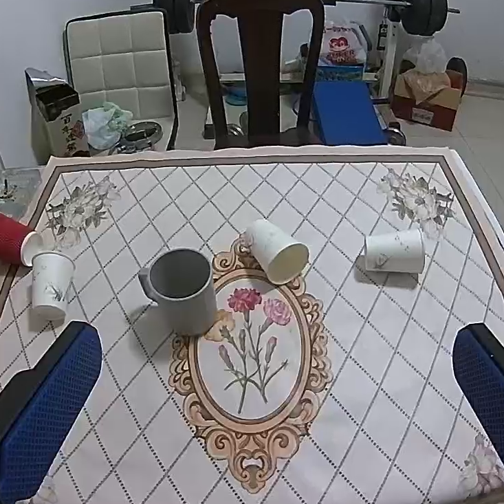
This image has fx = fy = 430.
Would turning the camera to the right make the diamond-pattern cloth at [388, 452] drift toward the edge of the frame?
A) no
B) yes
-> A)
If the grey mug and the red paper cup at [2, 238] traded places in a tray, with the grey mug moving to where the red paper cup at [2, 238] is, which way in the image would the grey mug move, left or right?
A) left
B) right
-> A)
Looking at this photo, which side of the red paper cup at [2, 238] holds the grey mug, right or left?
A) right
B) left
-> A)
